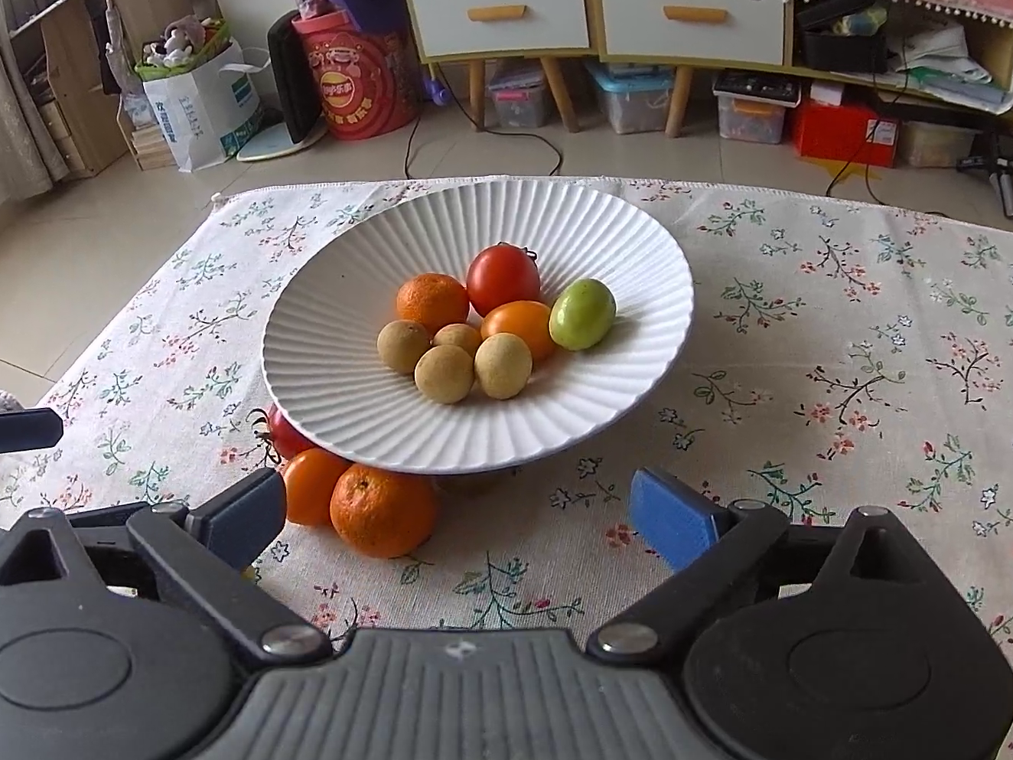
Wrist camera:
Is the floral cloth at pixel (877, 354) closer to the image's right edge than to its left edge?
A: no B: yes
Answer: B: yes
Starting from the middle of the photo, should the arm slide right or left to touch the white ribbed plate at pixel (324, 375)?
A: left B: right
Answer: A: left
